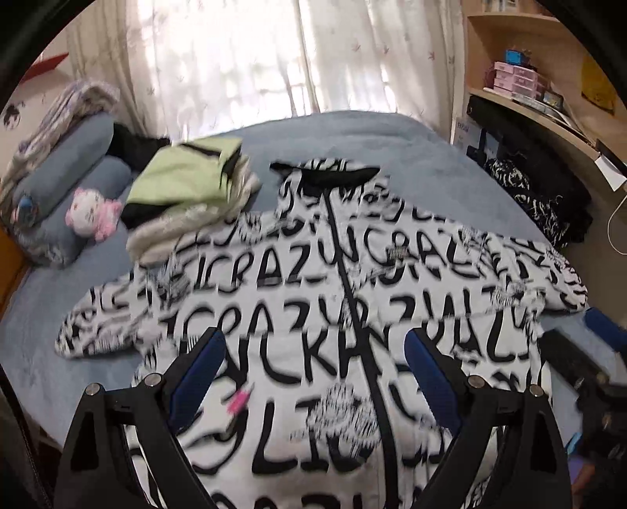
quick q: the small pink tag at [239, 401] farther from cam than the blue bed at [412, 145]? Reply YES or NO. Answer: NO.
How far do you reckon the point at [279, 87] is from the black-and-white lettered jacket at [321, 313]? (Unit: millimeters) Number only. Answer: 1277
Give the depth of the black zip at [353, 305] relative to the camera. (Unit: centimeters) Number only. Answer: 35.8
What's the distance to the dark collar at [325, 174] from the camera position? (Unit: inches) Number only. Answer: 22.2
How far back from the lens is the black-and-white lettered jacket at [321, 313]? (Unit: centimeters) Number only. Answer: 35.6
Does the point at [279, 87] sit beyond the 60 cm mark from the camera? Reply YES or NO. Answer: YES.
